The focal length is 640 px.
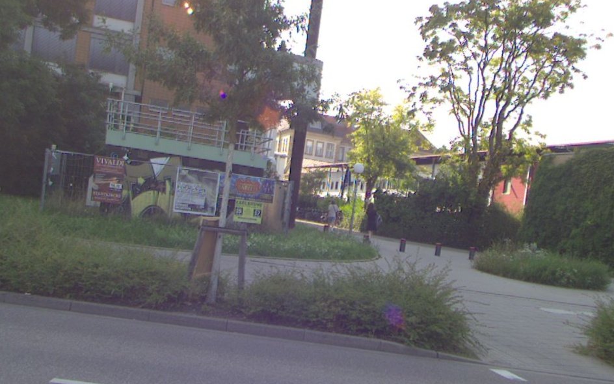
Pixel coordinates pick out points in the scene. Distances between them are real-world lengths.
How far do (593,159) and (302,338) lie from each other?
90.3 feet

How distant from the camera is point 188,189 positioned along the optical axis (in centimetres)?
1796

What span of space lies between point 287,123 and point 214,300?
263cm

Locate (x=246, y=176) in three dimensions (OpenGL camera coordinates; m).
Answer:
(-1.75, 0.41, -18.57)

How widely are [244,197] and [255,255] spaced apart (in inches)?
115

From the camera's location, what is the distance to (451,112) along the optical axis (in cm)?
4688

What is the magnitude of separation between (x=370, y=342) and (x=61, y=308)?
3.97 m

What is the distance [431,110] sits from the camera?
43405 mm

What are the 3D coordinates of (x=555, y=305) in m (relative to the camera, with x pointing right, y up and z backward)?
(5.79, -2.55, -14.87)

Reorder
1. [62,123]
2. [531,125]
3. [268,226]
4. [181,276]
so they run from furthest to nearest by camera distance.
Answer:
[531,125] → [62,123] → [268,226] → [181,276]

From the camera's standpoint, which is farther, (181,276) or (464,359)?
(181,276)

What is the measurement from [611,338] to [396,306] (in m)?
3.32

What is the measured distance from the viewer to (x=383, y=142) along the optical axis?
1828 inches

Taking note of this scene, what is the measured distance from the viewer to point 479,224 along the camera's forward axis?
41.5m

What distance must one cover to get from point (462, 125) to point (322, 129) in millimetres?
35837

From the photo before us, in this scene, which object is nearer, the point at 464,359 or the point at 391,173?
the point at 464,359

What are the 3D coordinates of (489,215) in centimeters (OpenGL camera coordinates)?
(1187, -151, -4187)

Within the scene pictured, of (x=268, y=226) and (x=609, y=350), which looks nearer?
(x=609, y=350)

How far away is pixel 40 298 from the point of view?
8.19 meters

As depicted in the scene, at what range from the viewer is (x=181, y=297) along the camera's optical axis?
8791 millimetres

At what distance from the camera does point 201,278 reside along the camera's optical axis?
9205mm

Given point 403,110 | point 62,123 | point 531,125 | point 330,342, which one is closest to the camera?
point 330,342

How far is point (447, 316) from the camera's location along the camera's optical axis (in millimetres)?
8572
